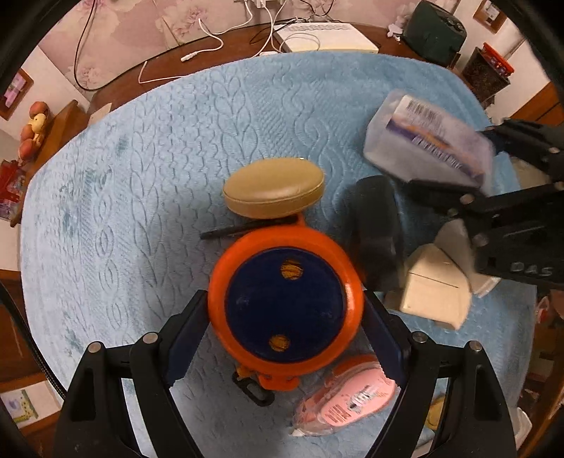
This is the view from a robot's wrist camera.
Input: Is pixel (323, 60) nearer than 60 millimeters to the camera or not? (yes/no)
Output: no
Input: From this vantage point, how far off is pixel (137, 217)?
Output: Approximately 130 millimeters.
Input: Tell me if pixel (315, 322) is farther away than pixel (181, 271). (yes/no)
Output: no
